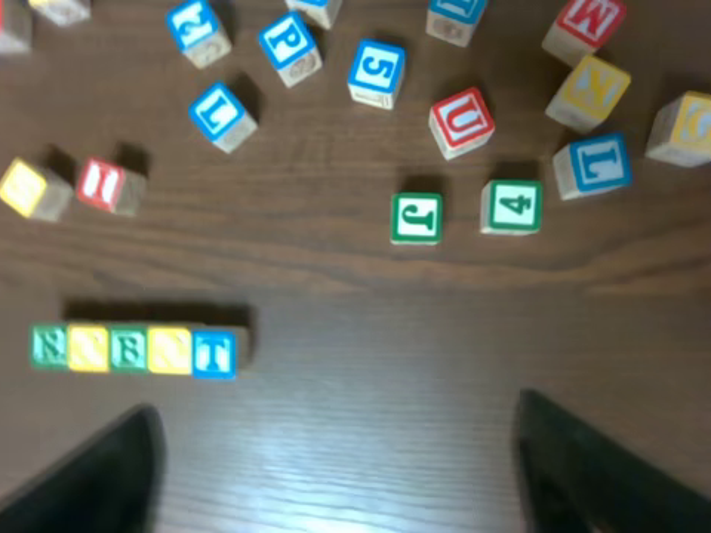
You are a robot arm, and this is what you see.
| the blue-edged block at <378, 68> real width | 0.033 meters |
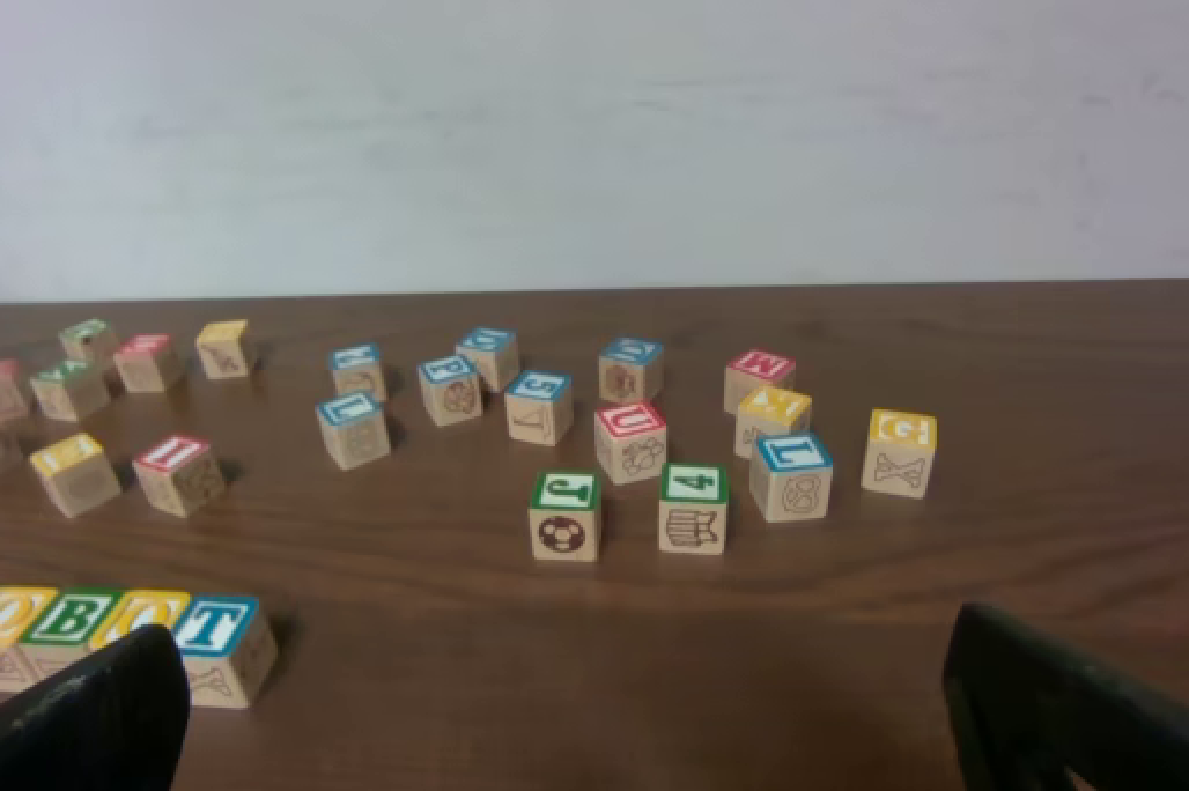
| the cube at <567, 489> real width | 0.031 meters |
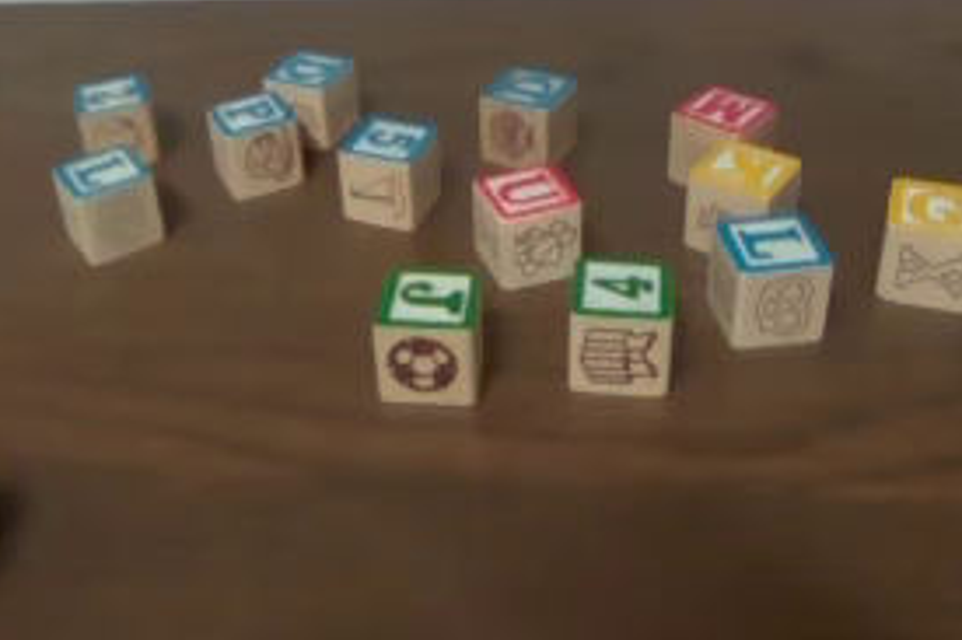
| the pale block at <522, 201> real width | 0.036 meters |
